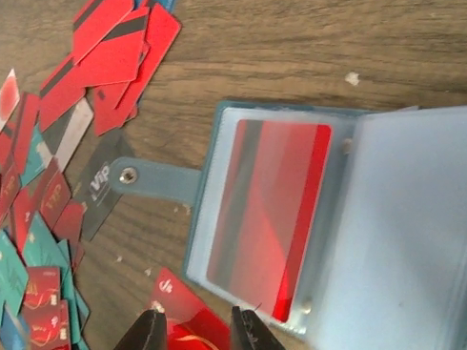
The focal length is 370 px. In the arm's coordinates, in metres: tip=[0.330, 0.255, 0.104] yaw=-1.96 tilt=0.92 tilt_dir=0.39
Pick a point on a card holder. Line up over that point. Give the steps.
Card holder: pixel (344, 223)
Where the gripper would land: (321, 306)
Error right in the image ≈ 0.011 m
Error up in the image ≈ 0.033 m
Image right, in the arm's axes = (cos(yaw), sin(yaw)) = (cos(-1.96), sin(-1.96)) = (-0.379, -0.925)
Image up, in the arm's axes = (-sin(yaw), cos(yaw)) = (0.925, -0.379)
Move = error right × image right + error up × image up = 0.011 × (-0.379, -0.925) + 0.033 × (0.925, -0.379) = (0.026, -0.023) m
New position = tip + move = (0.330, 0.255) + (0.026, -0.023) = (0.356, 0.232) m
Length of the move = √(0.026² + (-0.023)²) = 0.035 m
Lined up already (within 0.02 m)? 0.035 ≥ 0.02, so no
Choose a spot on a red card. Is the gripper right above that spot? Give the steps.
Red card: pixel (108, 7)
Where the gripper would land: (321, 306)
Error right in the image ≈ -0.171 m
Error up in the image ≈ 0.223 m
Image right, in the arm's axes = (cos(yaw), sin(yaw)) = (cos(-1.96), sin(-1.96)) = (-0.379, -0.925)
Image up, in the arm's axes = (-sin(yaw), cos(yaw)) = (0.925, -0.379)
Move = error right × image right + error up × image up = -0.171 × (-0.379, -0.925) + 0.223 × (0.925, -0.379) = (0.271, 0.074) m
New position = tip + move = (0.330, 0.255) + (0.271, 0.074) = (0.601, 0.329) m
Length of the move = √(0.271² + 0.074²) = 0.281 m
Lined up (within 0.02 m)? 0.281 ≥ 0.02, so no
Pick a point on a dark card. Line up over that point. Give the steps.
Dark card: pixel (92, 192)
Where the gripper would land: (321, 306)
Error right in the image ≈ -0.194 m
Error up in the image ≈ 0.072 m
Image right, in the arm's axes = (cos(yaw), sin(yaw)) = (cos(-1.96), sin(-1.96)) = (-0.379, -0.925)
Image up, in the arm's axes = (-sin(yaw), cos(yaw)) = (0.925, -0.379)
Move = error right × image right + error up × image up = -0.194 × (-0.379, -0.925) + 0.072 × (0.925, -0.379) = (0.140, 0.152) m
New position = tip + move = (0.330, 0.255) + (0.140, 0.152) = (0.470, 0.407) m
Length of the move = √(0.140² + 0.152²) = 0.207 m
Lined up already (within 0.02 m)? 0.207 ≥ 0.02, so no
